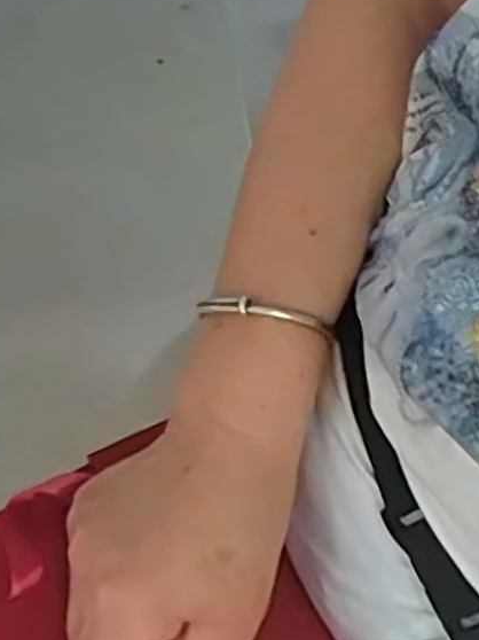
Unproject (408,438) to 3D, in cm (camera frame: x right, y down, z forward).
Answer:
(5.5, 3.8, 28.4)

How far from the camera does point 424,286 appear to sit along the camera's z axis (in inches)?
11.04

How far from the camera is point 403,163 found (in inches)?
12.43

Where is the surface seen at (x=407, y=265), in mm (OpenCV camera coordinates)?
(59, -21, 292)

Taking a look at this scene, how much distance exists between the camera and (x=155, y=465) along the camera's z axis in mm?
313

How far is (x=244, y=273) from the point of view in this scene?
0.341 meters

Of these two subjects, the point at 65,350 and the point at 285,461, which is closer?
the point at 285,461

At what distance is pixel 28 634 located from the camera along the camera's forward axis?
1.048ft

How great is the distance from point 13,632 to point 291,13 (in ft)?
1.527

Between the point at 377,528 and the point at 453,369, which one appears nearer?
the point at 453,369

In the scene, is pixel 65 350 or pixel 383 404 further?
pixel 65 350

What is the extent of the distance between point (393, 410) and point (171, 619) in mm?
105

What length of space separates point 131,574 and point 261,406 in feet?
0.247

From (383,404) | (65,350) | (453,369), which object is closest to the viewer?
(453,369)

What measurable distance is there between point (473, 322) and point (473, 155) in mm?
63

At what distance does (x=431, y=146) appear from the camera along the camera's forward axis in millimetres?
310

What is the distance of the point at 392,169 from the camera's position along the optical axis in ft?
1.061

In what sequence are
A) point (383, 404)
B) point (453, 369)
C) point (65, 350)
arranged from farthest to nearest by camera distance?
point (65, 350) → point (383, 404) → point (453, 369)

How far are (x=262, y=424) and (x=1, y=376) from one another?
0.328 metres

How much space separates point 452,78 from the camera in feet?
0.802

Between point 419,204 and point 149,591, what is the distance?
0.542 ft

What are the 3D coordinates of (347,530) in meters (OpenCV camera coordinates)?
(0.040, 0.078, 0.327)

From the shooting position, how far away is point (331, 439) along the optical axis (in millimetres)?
327
